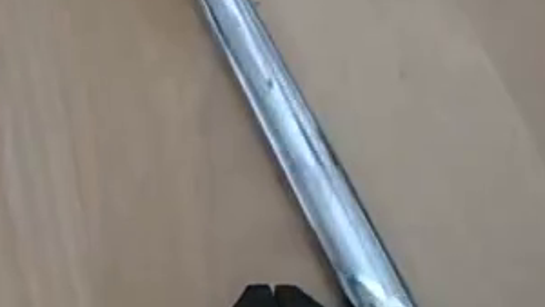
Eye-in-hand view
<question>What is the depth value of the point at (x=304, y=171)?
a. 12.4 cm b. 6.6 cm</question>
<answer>a. 12.4 cm</answer>
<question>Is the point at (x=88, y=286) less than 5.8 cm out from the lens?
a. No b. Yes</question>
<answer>a. No</answer>
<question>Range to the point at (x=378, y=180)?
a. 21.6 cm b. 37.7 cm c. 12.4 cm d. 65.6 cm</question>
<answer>c. 12.4 cm</answer>
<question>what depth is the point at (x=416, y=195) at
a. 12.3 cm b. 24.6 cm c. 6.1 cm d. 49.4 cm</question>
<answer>a. 12.3 cm</answer>
